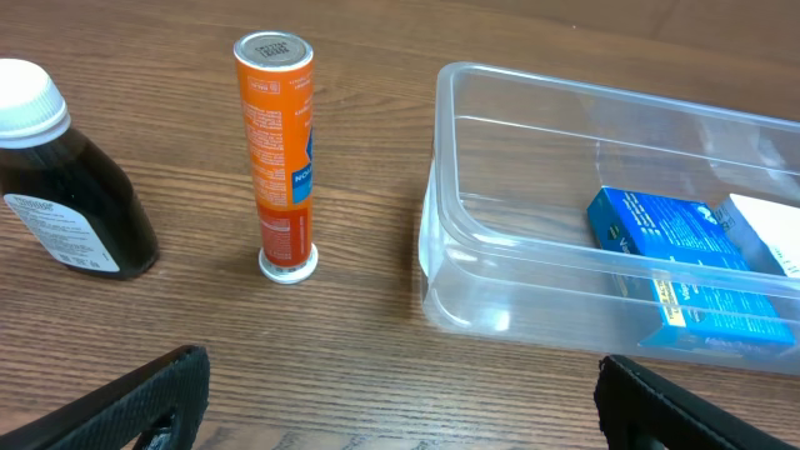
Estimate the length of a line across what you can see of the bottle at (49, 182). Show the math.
Actual size ≈ 4.5 cm
Edge pixels: (14, 210), (97, 146)
Size in the image = √((97 − 14)² + (210 − 146)²) = 105 px
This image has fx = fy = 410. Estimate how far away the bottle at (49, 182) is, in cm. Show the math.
Distance = focal length × actual size / size in the image = 410 × 4.5 / 105 = 17.6 cm
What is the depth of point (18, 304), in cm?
20.4
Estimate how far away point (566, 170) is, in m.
0.284
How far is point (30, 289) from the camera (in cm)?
21.0
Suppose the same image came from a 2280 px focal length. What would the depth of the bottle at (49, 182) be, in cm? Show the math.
Distance = focal length × actual size / size in the image = 2280 × 4.5 / 105 = 97.7 cm
